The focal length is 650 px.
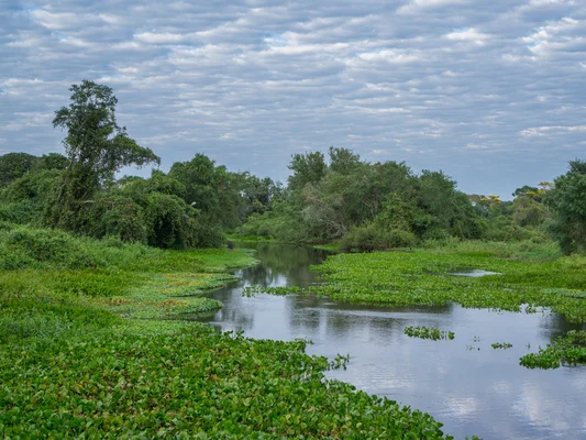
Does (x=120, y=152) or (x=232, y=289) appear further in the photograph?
(x=120, y=152)

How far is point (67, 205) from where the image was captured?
42.9 m

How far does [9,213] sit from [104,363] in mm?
39756

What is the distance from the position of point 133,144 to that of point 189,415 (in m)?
37.8

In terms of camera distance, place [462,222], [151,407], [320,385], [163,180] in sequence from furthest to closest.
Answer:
[462,222]
[163,180]
[320,385]
[151,407]

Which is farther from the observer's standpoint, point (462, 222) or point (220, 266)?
point (462, 222)

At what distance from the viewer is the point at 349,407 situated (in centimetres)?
1079

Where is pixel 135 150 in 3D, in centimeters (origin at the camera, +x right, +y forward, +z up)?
(-1091, 4547, 484)

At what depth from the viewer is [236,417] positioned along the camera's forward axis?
32.4 ft

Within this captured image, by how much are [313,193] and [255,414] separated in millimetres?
63970

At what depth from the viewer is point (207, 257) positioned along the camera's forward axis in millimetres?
43514

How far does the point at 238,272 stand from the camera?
129 feet

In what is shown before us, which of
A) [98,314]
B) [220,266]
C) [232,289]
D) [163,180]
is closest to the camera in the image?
[98,314]

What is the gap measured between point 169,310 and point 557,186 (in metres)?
29.9

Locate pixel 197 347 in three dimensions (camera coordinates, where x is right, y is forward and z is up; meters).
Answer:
(-2.18, 14.94, -2.90)

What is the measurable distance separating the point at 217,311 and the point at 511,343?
9945 mm

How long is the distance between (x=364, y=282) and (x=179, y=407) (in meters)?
21.6

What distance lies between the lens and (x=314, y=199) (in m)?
72.0

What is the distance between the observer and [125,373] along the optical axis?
39.9 ft

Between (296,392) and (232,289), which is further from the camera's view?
(232,289)

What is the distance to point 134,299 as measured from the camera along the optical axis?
2336 centimetres

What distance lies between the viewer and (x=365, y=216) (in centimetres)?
7104

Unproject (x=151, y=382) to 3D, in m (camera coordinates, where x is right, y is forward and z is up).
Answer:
(-2.51, 11.58, -2.87)
